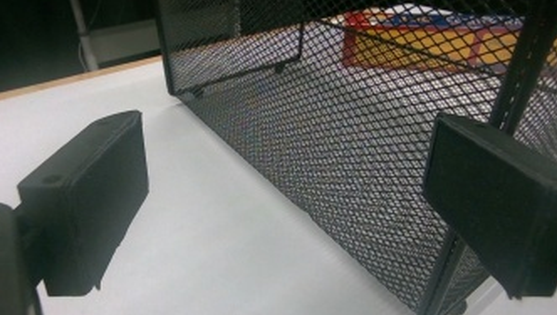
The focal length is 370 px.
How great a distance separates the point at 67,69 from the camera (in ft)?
5.163

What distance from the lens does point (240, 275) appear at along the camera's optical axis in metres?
0.201

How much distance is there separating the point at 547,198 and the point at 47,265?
96 mm

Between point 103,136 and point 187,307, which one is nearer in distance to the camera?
point 103,136

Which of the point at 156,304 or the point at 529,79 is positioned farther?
the point at 156,304

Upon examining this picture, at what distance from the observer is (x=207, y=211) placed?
0.242 meters

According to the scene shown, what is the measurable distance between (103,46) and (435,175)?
1.831 meters

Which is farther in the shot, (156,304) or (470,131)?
(156,304)

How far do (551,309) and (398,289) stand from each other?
0.240 feet

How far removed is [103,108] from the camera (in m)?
0.368

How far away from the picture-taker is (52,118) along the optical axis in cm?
35.0

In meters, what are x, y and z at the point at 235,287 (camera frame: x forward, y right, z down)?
(0.195, -0.023, 0.069)

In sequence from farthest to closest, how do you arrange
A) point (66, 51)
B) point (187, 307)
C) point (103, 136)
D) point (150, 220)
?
point (66, 51) > point (150, 220) > point (187, 307) > point (103, 136)

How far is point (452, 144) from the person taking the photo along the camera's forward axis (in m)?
0.094

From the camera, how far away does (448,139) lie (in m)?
0.096

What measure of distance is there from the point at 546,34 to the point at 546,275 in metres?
0.061

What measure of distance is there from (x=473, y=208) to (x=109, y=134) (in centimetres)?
8.9

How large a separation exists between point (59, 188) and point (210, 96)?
249mm

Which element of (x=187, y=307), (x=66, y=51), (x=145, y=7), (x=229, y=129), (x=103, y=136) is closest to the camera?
(x=103, y=136)

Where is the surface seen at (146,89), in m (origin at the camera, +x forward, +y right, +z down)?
(0.405, -0.150, -0.077)

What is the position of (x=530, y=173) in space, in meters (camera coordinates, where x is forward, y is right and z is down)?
(0.072, 0.049, 0.003)

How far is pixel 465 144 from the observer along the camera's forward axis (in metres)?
0.089

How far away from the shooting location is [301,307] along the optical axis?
186 millimetres
